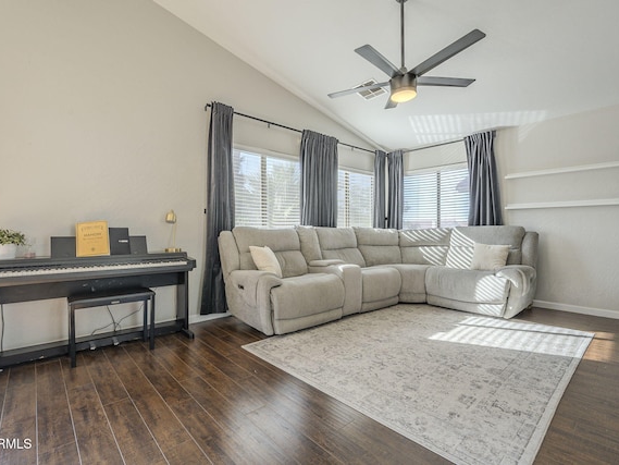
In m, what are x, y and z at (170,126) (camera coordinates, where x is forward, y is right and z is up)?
(3.45, -1.55, 1.17)

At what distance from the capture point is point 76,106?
2.86 metres

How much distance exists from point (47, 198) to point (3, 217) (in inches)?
12.9

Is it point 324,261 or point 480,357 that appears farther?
point 324,261

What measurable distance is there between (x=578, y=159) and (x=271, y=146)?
13.1ft

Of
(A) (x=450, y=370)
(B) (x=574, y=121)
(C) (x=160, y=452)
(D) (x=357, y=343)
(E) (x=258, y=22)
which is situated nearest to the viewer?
(C) (x=160, y=452)

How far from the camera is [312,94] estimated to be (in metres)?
4.64

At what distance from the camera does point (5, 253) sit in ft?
7.64

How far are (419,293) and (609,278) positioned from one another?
2.20 metres

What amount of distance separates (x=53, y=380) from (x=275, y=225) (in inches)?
113

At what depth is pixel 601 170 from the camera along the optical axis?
3950 mm

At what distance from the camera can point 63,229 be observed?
2785 millimetres

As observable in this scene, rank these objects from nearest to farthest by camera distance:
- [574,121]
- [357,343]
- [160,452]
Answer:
[160,452]
[357,343]
[574,121]

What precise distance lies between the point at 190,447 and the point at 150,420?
360mm

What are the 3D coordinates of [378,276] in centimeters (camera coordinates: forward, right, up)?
(400, 86, -55)

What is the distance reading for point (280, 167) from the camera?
4498mm

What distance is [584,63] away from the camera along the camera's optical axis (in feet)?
10.7

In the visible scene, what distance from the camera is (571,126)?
4.16 meters

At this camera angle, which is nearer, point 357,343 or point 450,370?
point 450,370

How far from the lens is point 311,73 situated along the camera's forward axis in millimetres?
4170

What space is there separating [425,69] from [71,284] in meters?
3.52

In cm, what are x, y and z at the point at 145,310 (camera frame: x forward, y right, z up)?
(283, -150, -72)
